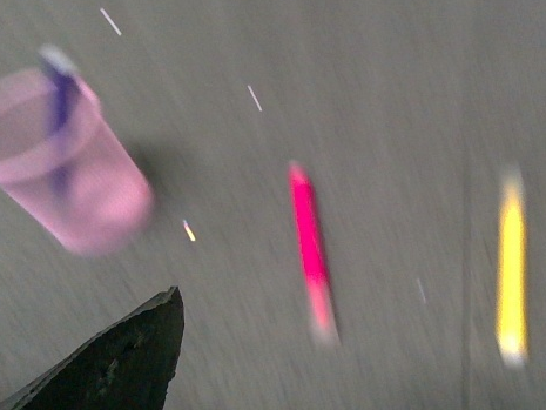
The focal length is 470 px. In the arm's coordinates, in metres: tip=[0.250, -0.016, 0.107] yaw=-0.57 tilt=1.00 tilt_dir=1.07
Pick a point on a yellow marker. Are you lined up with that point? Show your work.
Yellow marker: at (511, 282)
Spot straight below the gripper: (379, 394)
Error right in the image: about 0.076 m
Error up in the image: about 0.059 m
Image right, in the arm's axes = (cos(yaw), sin(yaw)) = (cos(-0.57), sin(-0.57)) = (0.842, -0.540)
Image up, in the arm's axes = (-sin(yaw), cos(yaw)) = (0.540, 0.842)
Move = error right * image right + error up * image up = 0.076 * (0.842, -0.540) + 0.059 * (0.540, 0.842) = (0.096, 0.009) m
Target = tip + move = (0.250, -0.016) + (0.096, 0.009) = (0.346, -0.007) m
Distance to move = sqrt(0.096^2 + 0.009^2) = 0.096 m
Lined up (within 0.02 m)? 0.096 >= 0.02, so no
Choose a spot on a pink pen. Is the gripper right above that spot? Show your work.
Pink pen: at (304, 209)
Spot straight below the gripper: (379, 394)
Error right in the image: about -0.045 m
Error up in the image: about 0.110 m
Image right, in the arm's axes = (cos(yaw), sin(yaw)) = (cos(-0.57), sin(-0.57)) = (0.842, -0.540)
Image up, in the arm's axes = (-sin(yaw), cos(yaw)) = (0.540, 0.842)
Move = error right * image right + error up * image up = -0.045 * (0.842, -0.540) + 0.110 * (0.540, 0.842) = (0.022, 0.117) m
Target = tip + move = (0.250, -0.016) + (0.022, 0.117) = (0.272, 0.101) m
Distance to move = sqrt(0.022^2 + 0.117^2) = 0.119 m
Lined up (within 0.02 m)? 0.119 >= 0.02, so no
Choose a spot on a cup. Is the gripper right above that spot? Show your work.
Cup: at (9, 149)
Spot straight below the gripper: (379, 394)
Error right in the image: about -0.213 m
Error up in the image: about 0.128 m
Image right, in the arm's axes = (cos(yaw), sin(yaw)) = (cos(-0.57), sin(-0.57)) = (0.842, -0.540)
Image up, in the arm's axes = (-sin(yaw), cos(yaw)) = (0.540, 0.842)
Move = error right * image right + error up * image up = -0.213 * (0.842, -0.540) + 0.128 * (0.540, 0.842) = (-0.110, 0.223) m
Target = tip + move = (0.250, -0.016) + (-0.110, 0.223) = (0.140, 0.207) m
Distance to move = sqrt((-0.110)^2 + 0.223^2) = 0.249 m
Lined up (within 0.02 m)? 0.249 >= 0.02, so no
